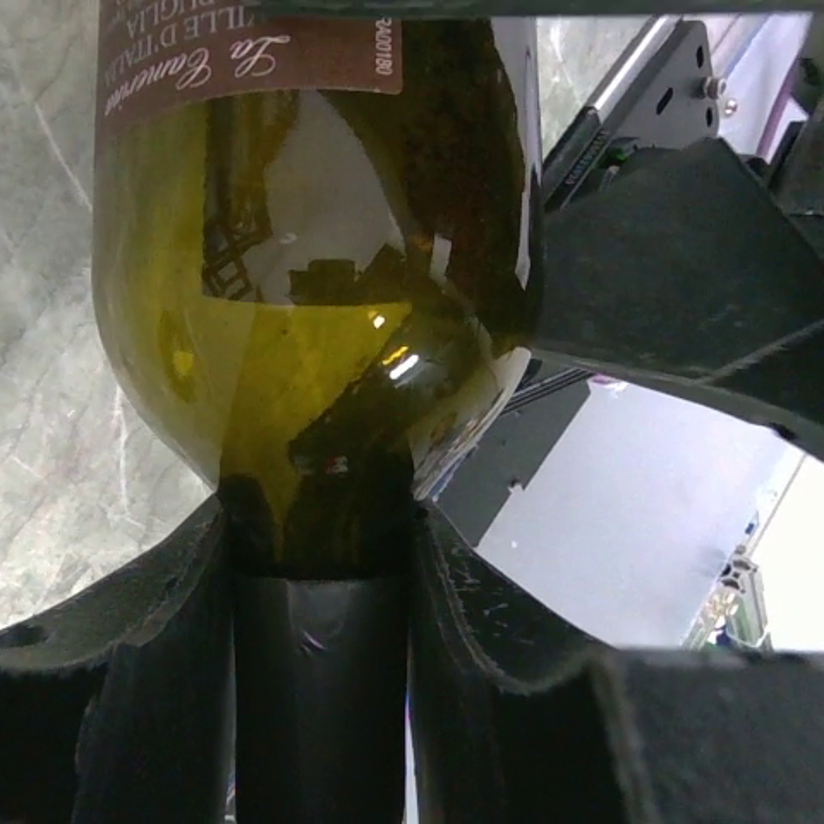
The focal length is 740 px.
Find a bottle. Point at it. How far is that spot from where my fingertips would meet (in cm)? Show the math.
Where the fingertips would meet: at (331, 503), depth ≈ 14.9 cm
Bottle: at (316, 261), depth ≈ 9.5 cm
Ahead = object depth − fingertip depth = 9.5 − 14.9 = -5.4 cm
Right of the fingertips ≈ 0.0 cm
Down from the fingertips ≈ -3.7 cm
Straight-line distance = √(ahead² + right² + down²) = √((-5.4)² + 0.0² + (-3.7)²) = 6.5 cm
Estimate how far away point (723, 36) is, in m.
0.38
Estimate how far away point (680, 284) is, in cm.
15.4
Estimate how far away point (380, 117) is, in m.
0.10
